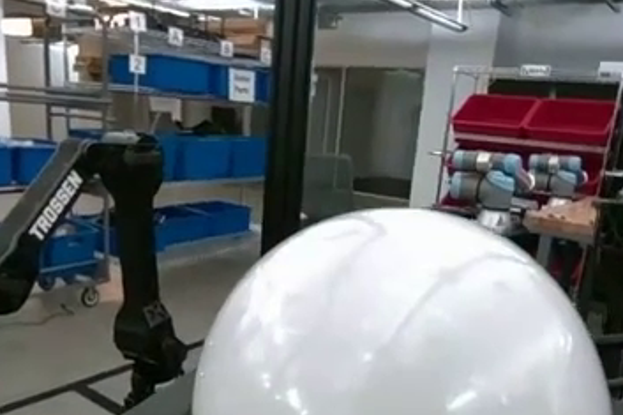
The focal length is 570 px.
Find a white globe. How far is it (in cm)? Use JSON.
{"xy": [401, 410], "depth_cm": 6.8}
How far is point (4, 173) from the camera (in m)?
2.702
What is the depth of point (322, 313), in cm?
7.5
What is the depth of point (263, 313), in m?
0.079
